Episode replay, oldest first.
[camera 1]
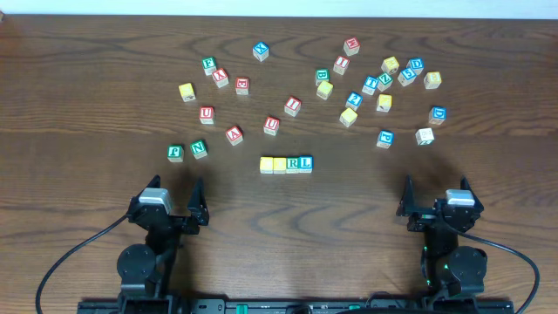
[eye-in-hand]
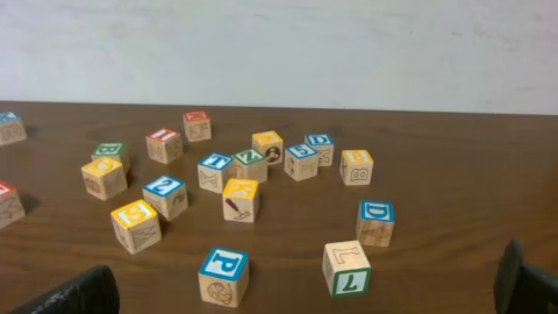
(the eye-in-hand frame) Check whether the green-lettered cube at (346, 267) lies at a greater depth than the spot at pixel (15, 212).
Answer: Nope
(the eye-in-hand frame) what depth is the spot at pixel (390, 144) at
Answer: 52.2 cm
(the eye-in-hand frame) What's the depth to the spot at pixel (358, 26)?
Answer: 56.1 cm
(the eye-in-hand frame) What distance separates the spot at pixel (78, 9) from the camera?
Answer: 55.3 cm
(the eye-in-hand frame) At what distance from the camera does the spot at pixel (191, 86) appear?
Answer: 61.0 cm
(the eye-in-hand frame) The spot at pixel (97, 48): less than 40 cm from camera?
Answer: Nope
